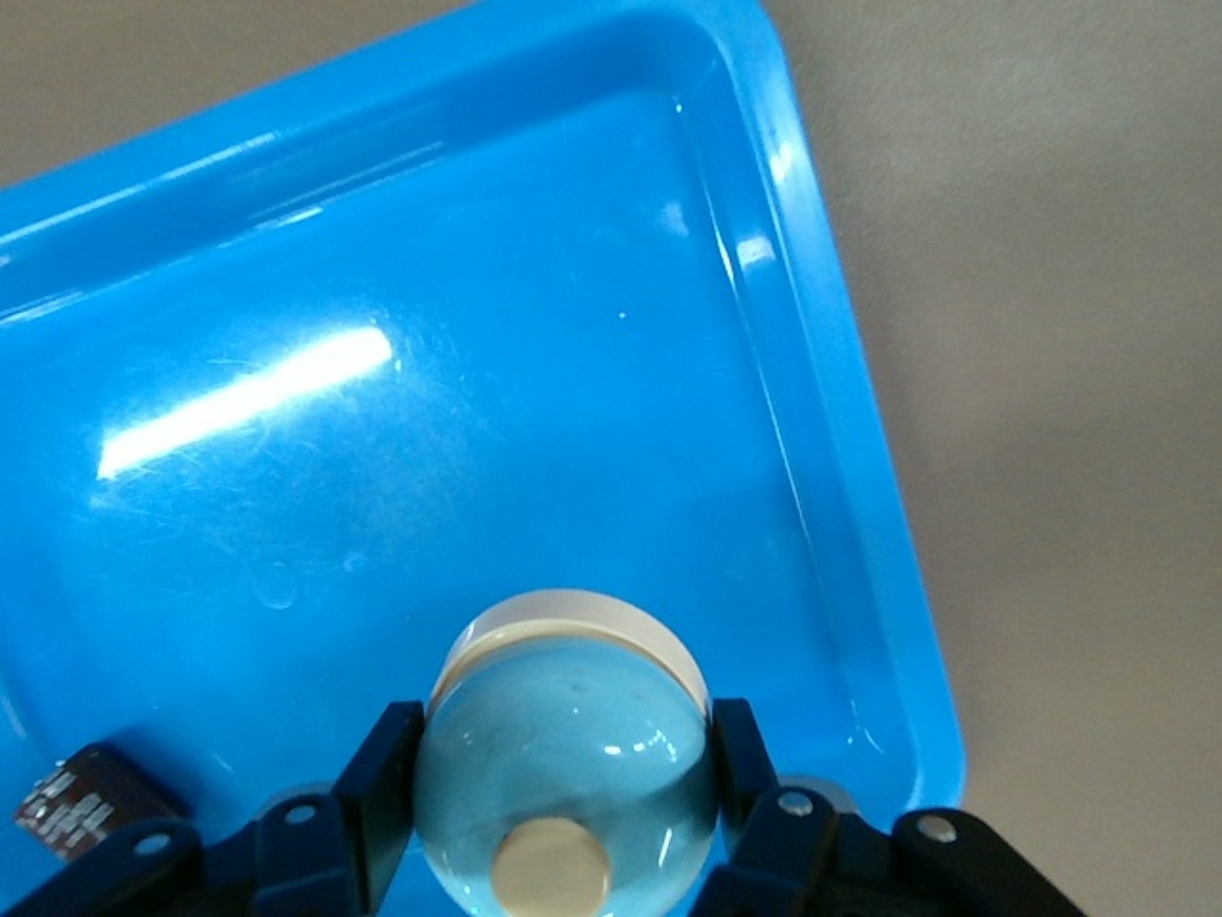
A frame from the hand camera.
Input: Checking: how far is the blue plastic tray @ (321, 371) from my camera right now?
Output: 232mm
